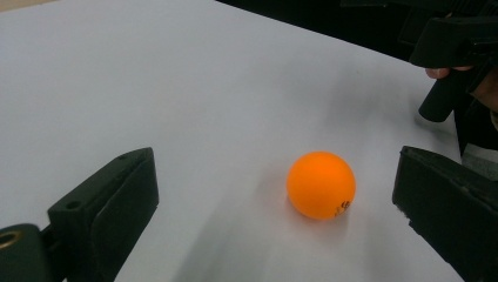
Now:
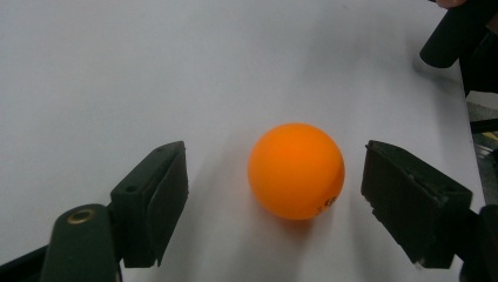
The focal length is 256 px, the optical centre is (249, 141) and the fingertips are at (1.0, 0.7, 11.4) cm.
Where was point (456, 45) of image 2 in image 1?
[443, 105]
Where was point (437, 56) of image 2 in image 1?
[432, 113]
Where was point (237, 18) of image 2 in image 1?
[275, 78]
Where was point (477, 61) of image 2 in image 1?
[468, 119]
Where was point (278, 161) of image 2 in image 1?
[310, 174]
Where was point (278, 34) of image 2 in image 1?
[307, 91]
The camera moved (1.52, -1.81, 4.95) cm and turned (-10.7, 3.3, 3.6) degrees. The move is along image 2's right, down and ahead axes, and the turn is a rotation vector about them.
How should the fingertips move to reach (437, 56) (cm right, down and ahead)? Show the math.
In image 1: (432, 113)
Lens distortion: small
With the camera's turn undone = (432, 113) rotated by (10.7, -3.3, -3.6) degrees = (414, 54)
Parallax in x = 414 - 437 = -23 px
Pixels from centre = 414 - 249 = 165 px
Depth = (focal length * move right - pixels from centre * move ahead) / parallax = (256 * 1.52 - 165 * 4.95) / (-23) = (389.12 - 816.75) / (-23) = -427.63 / (-23) = 18.6 cm
Right of the camera ≈ 13.9 cm
Down from the camera ≈ -6.2 cm
Offset = (right, down, depth) - fingertips = (13.9, -6.2, 18.6) - (1.0, 0.7, 11.4) = (12.9, -6.9, 7.2) cm
Between the fingers? no
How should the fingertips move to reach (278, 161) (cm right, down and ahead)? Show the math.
In image 1: (310, 174)
Lens distortion: small
With the camera's turn undone = (310, 174) rotated by (10.7, -3.3, -3.6) degrees = (295, 123)
Parallax in y = 123 - 161 = -38 px
Pixels from centre = 123 - 141 = -18 px
Depth = (focal length * move down - pixels from centre * move ahead) / parallax = (256 * (-1.81) - (-18) * 4.95) / (-38) = (-463.36 - (-89.1)) / (-38) = -374.26 / (-38) = 9.8 cm
Right of the camera = (x - centre x) * depth / focal length = (278 - 249) * 9.8 / 256 = 1.1 cm
Down from the camera = (y - centre y) * depth / focal length = (161 - 141) * 9.8 / 256 = 0.8 cm
Offset = (right, down, depth) - fingertips = (1.1, 0.8, 9.8) - (1.0, 0.7, 11.4) = (0.1, 0.1, -1.6) cm
Between the fingers? yes
